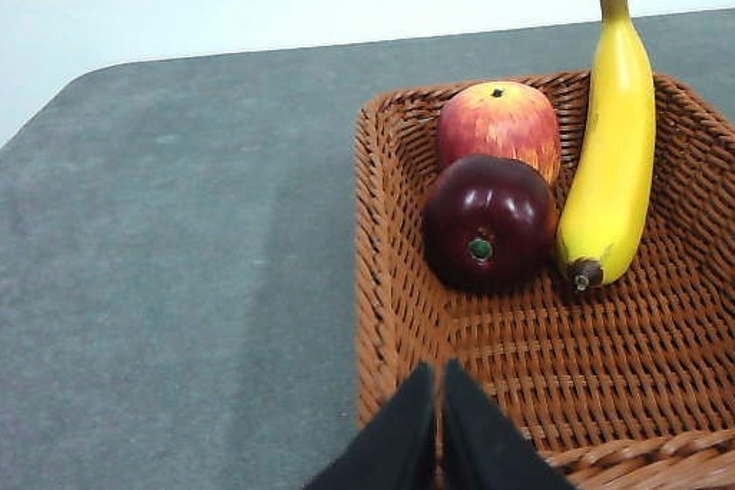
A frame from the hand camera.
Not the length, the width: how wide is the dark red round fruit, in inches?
approx. 2.4 inches
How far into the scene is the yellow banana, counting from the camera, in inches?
approx. 11.7 inches
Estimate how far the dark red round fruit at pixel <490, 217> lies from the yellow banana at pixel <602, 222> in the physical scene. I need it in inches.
approx. 2.1 inches
